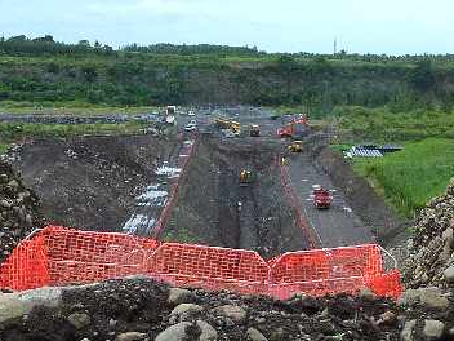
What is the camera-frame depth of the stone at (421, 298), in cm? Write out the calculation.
Edges: (399, 299), (448, 300)
True span across the line of sight ≈ 30.8 cm
Span in pixels = √((448 - 399)² + (300 - 299)²) = 49 px
Focal length ≈ 890 px
Depth = focal length × true span / span in pixels = 890 × 30.8 / 49 = 559.4 cm
